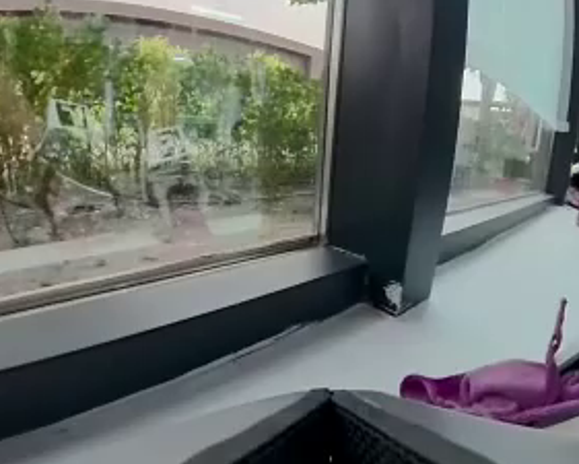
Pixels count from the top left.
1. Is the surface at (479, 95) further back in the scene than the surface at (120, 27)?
Yep
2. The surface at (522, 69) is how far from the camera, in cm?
75 centimeters
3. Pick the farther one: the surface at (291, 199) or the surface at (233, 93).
The surface at (291, 199)
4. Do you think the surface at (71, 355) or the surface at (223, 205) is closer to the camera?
The surface at (71, 355)
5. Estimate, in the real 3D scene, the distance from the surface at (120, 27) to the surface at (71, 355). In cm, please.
24 centimeters
